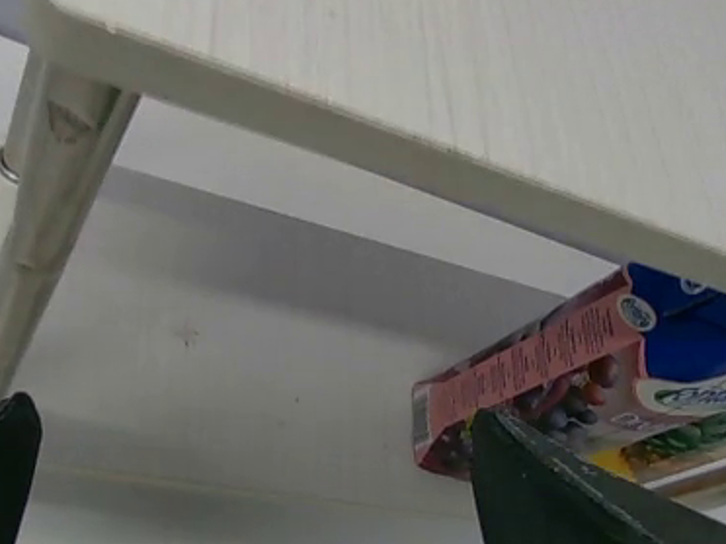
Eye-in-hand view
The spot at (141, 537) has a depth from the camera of 436 mm.
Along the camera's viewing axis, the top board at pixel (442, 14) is 216 mm out.
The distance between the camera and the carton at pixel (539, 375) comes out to 416 mm.
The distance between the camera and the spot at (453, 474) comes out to 488 mm.
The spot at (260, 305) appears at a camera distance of 485 mm.
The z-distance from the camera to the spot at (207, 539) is 458 mm.
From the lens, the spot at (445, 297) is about 579 mm away.
